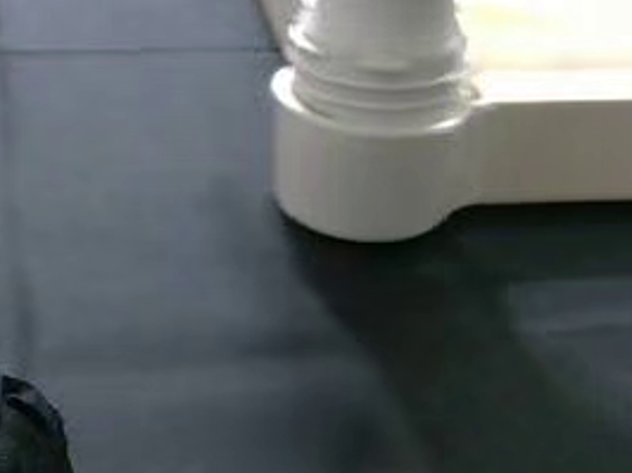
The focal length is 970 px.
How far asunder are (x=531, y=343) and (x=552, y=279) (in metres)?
0.032

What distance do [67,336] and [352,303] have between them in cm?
7.2

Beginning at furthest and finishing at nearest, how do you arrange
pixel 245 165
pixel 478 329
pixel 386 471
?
pixel 245 165, pixel 478 329, pixel 386 471

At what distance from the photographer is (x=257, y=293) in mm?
251

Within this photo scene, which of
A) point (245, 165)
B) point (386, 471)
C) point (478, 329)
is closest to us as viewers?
point (386, 471)

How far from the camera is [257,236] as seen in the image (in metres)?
0.275

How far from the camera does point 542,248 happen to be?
0.926ft

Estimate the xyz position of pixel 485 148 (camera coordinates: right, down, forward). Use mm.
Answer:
(50, -25, 292)

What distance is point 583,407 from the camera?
0.732 feet

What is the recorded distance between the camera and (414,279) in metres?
0.264

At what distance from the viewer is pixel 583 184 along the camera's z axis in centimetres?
30.6

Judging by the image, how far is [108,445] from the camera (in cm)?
19.8

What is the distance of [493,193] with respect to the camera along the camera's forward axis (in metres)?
0.300

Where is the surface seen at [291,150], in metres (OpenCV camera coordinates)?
(-0.008, -0.024, 0.283)

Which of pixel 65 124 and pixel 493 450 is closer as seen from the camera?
pixel 493 450

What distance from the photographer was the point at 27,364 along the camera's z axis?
0.218 m

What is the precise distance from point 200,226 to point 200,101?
86 mm

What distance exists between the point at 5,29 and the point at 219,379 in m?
0.230

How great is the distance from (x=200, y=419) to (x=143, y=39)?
0.742 feet

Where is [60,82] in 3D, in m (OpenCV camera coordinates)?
(-0.093, -0.055, 0.354)

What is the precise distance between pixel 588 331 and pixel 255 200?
104mm

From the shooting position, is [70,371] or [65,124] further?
[65,124]
